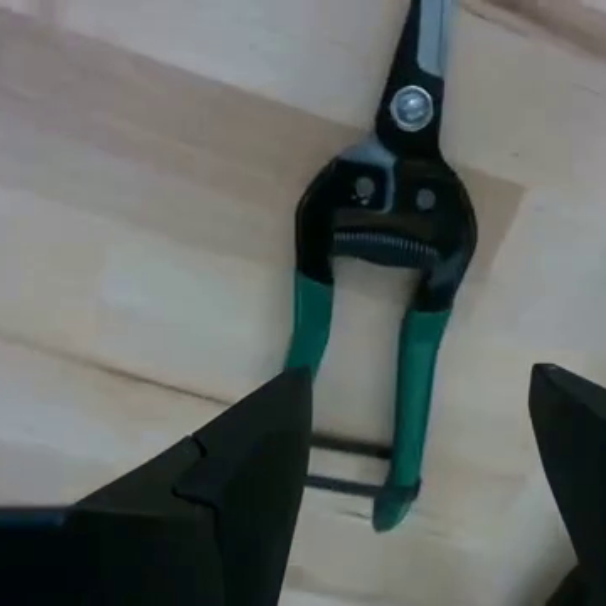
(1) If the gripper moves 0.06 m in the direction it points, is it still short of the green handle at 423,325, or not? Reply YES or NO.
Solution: NO
